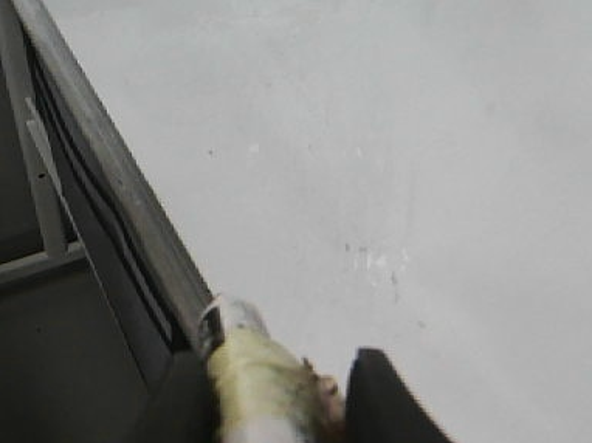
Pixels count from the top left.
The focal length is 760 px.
Tell me which of the point at (76, 14) and the point at (555, 96) is more distant from the lens.
point at (76, 14)

Say how far the point at (3, 391) is from the point at (223, 50). (Unit: centimetres) Just the number.
100.2

how far away is the point at (388, 99) from the camera in this shot
(Unit: centimetres) Just the number.
32.2

Range to the point at (3, 391)? (Unit: centimetres) Just the number.
121.7

please estimate depth for the point at (533, 332)
(Unit: centimetres) Just the number.
26.1

